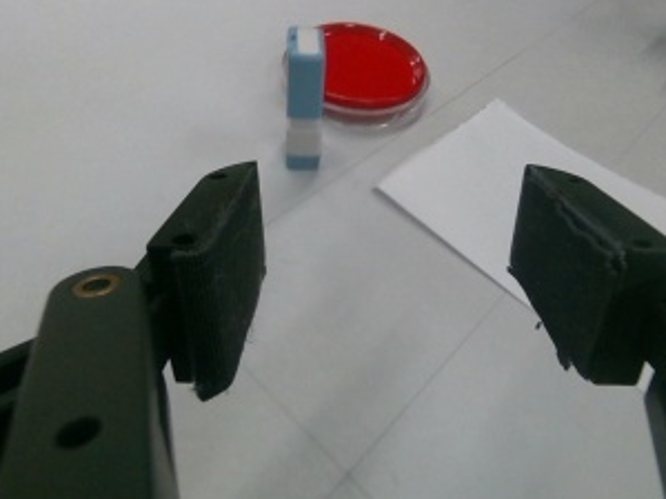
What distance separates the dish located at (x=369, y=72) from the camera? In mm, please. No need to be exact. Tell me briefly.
It's roughly 254 millimeters from the lens.
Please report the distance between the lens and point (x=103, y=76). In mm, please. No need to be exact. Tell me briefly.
The camera is 249 millimeters from point (x=103, y=76).
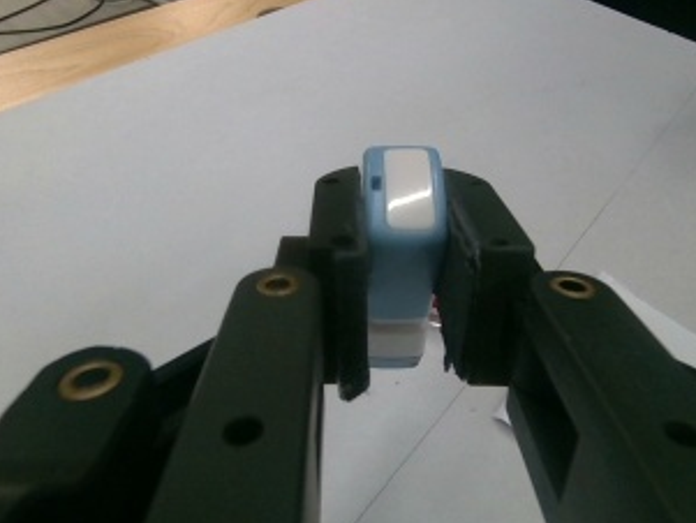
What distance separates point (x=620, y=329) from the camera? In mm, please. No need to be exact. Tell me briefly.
It's roughly 67 millimeters from the lens.
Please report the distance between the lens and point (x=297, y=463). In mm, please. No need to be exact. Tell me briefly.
The camera is 50 millimeters from point (x=297, y=463).
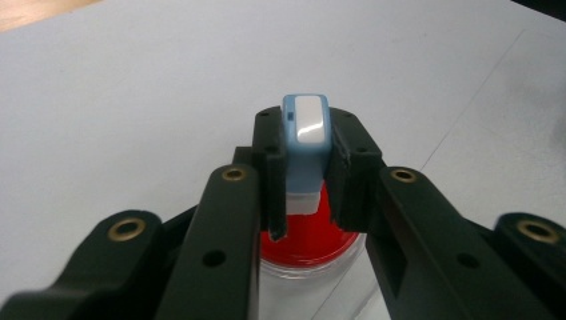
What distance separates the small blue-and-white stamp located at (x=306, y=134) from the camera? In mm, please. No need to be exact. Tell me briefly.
It's roughly 100 millimeters from the lens.
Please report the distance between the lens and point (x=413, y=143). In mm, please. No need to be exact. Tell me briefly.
The camera is 201 millimeters from point (x=413, y=143).
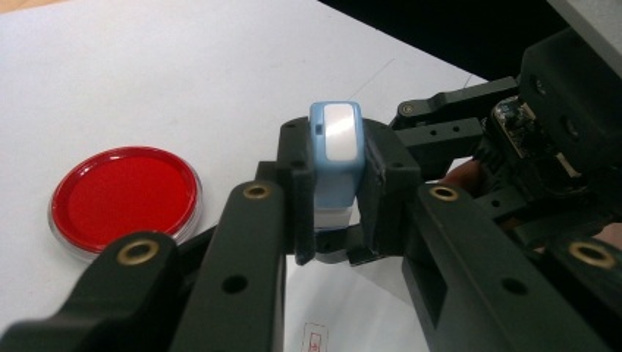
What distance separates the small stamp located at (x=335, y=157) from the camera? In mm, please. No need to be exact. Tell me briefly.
It's roughly 98 millimeters from the lens.
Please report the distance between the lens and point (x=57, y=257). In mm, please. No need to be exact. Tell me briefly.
The camera is 167 millimeters from point (x=57, y=257).
